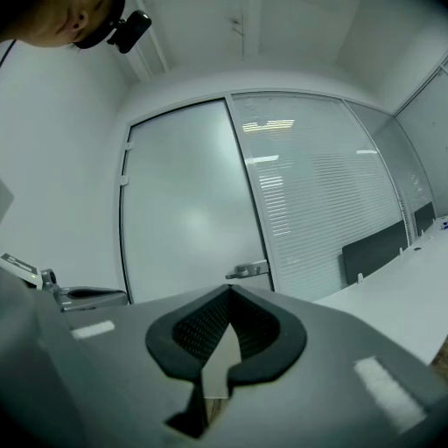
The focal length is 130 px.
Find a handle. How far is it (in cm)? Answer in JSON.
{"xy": [250, 269], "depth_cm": 64.0}
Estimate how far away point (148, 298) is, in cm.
63.8
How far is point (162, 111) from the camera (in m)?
0.863
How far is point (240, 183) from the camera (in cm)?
73.4
